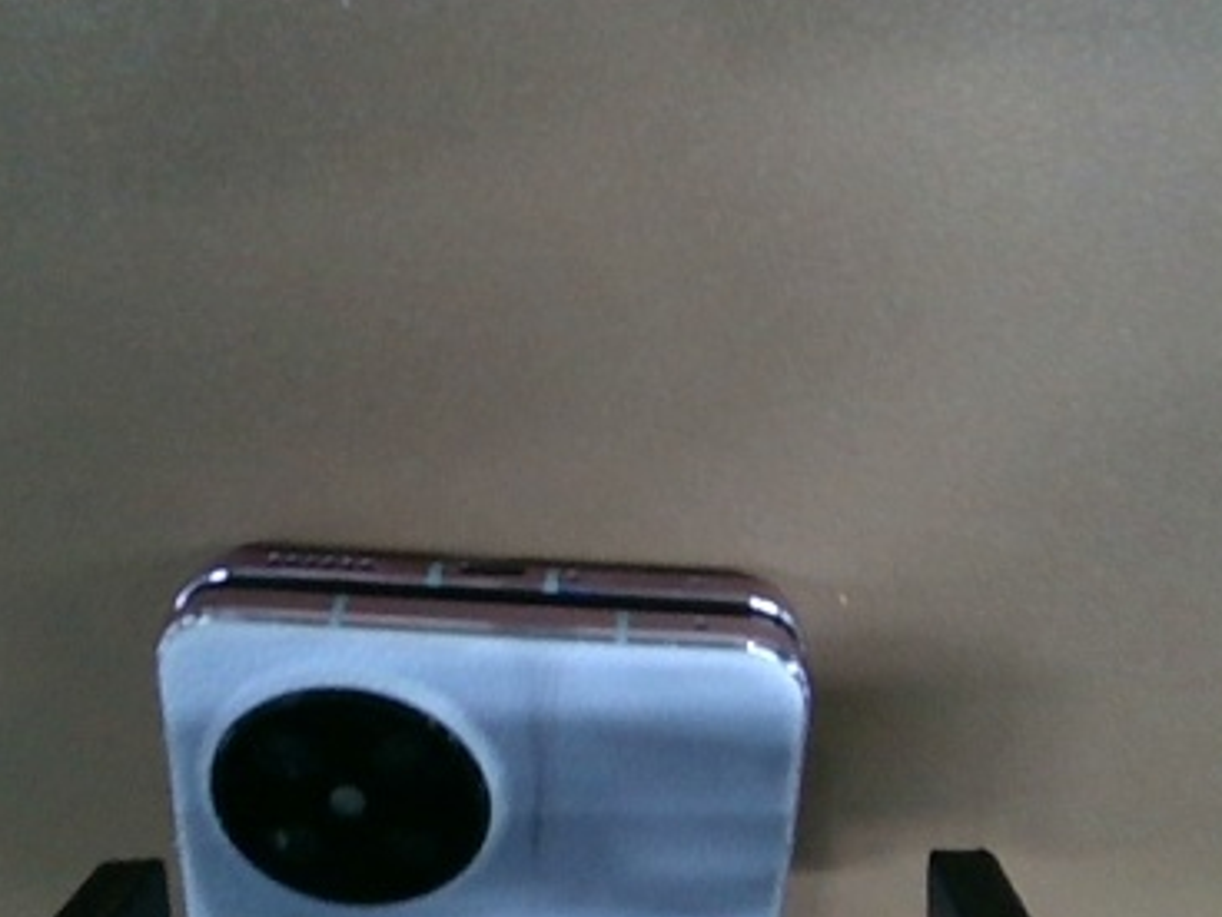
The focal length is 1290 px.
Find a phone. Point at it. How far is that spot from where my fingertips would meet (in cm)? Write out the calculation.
Where the fingertips would meet: at (551, 875), depth ≈ 16.4 cm
Phone: at (483, 792), depth ≈ 14.0 cm
Forward = object depth - fingertip depth = 14.0 - 16.4 = -2.4 cm
Right of the fingertips ≈ -0.6 cm
Down from the fingertips ≈ -1.8 cm
Distance = √(forward² + right² + down²) = √((-2.4)² + (-0.6)² + (-1.8)²) = 3.1 cm
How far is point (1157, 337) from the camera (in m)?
0.13
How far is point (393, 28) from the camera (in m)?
0.12
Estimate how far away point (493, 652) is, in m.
0.14
